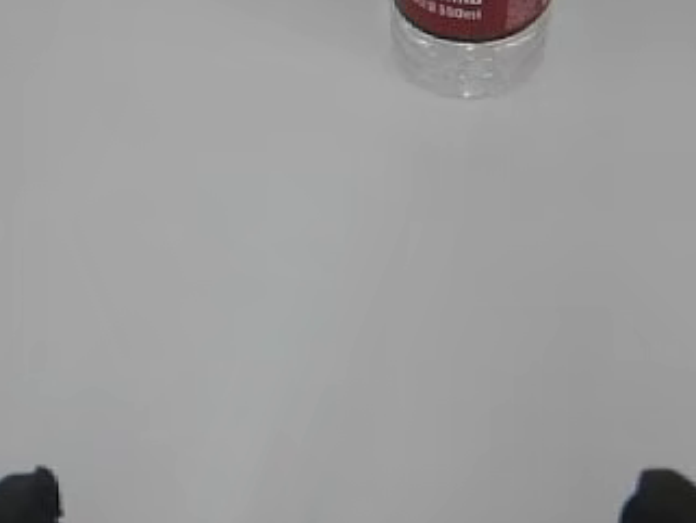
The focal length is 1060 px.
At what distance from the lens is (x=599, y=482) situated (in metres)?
0.339

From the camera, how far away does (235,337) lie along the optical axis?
1.230ft

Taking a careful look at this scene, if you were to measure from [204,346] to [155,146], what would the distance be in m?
0.094

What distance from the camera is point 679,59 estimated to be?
0.431 meters

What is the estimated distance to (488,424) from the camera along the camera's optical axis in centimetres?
35.2

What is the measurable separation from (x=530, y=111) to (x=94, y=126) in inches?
6.86

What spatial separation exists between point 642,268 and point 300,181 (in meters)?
0.131

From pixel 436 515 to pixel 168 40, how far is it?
234 millimetres

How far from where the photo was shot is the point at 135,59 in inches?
17.65

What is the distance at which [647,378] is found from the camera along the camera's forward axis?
358 millimetres

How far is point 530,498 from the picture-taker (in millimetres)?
338

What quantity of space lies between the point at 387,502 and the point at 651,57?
21.5 centimetres

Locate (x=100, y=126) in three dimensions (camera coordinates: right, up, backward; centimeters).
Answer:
(-9.9, 5.4, -42.9)

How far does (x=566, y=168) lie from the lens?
0.406 metres

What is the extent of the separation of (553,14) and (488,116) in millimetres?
61

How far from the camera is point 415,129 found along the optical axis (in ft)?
1.381

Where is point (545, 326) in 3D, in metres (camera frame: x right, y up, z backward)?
(0.069, -0.023, -0.371)

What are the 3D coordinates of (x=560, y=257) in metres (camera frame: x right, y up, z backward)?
(0.077, 0.002, -0.385)
